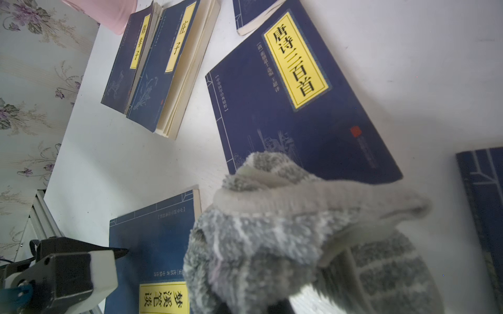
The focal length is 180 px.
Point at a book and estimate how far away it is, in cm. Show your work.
Pixel: (287, 106)
Endpoints: (225, 159), (349, 86)
Apparent size = sqrt((349 - 225)^2 + (159 - 86)^2) = 144 px
Real size ≈ 13.0 cm
Depth = focal length * real size / apparent size = 180 * 13.0 / 144 = 16.2 cm
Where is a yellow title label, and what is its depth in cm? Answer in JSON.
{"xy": [302, 77], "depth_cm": 16.2}
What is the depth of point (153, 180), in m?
0.253
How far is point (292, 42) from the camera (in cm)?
17.2
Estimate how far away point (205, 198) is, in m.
0.204
